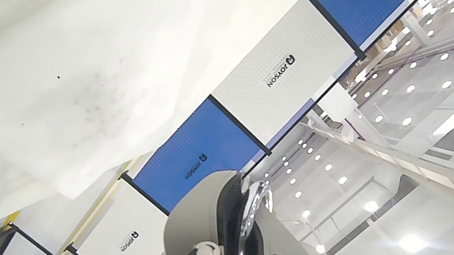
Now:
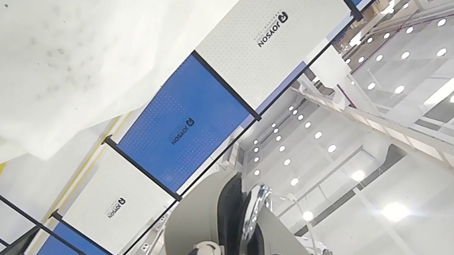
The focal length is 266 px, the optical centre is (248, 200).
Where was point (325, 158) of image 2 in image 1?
[336, 190]
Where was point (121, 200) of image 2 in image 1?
[134, 234]
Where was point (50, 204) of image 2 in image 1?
[65, 237]
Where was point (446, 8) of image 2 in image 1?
[448, 42]
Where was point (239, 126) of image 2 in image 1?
[250, 160]
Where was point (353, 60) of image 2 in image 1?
[359, 95]
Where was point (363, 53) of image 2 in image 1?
[369, 89]
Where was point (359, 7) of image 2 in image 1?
[362, 47]
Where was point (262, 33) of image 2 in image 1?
[271, 74]
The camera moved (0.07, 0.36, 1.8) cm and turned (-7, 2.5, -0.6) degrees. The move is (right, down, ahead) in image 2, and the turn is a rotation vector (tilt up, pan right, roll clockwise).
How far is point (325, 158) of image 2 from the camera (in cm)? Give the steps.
In image 1: (336, 190)
Lens distortion: small
Corrected for the turn = (336, 190) rotated by (7, -2.5, 0.6) degrees = (325, 158)
Parallax in x = 325 − 325 = 0 px, too small to triangulate
Depth ≈ 1069.2 cm
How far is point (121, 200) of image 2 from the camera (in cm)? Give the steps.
In image 1: (134, 234)
Lens distortion: small
Corrected for the turn = (134, 234) rotated by (7, -2.5, 0.6) degrees = (121, 200)
Parallax in x = 121 − 121 = 0 px, too small to triangulate
Depth ≈ 395.7 cm
